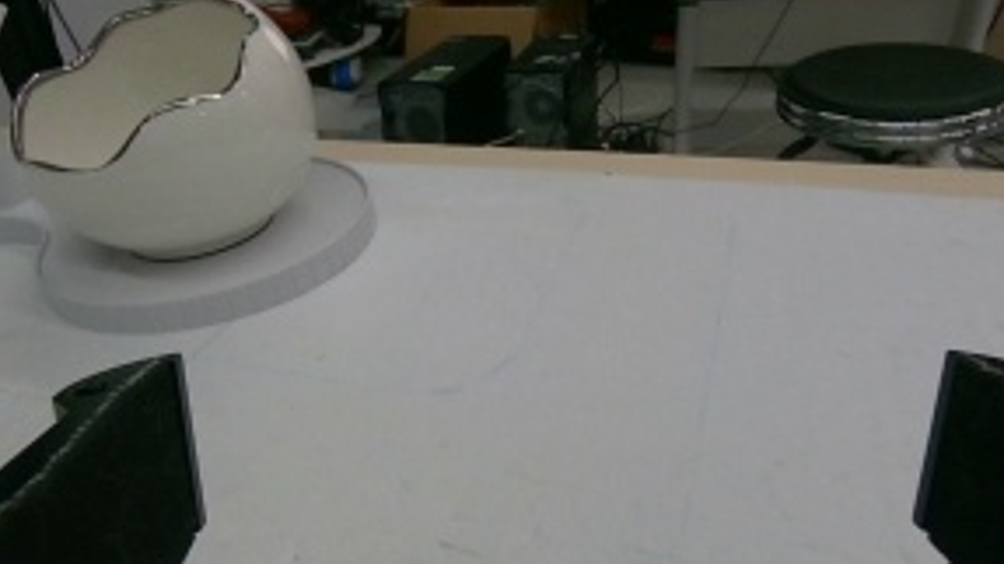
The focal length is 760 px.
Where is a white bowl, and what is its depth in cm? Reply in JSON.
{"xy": [162, 131], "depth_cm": 29.7}
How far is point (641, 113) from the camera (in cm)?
215.0
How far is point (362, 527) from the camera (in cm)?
22.9
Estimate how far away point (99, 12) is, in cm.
202.5
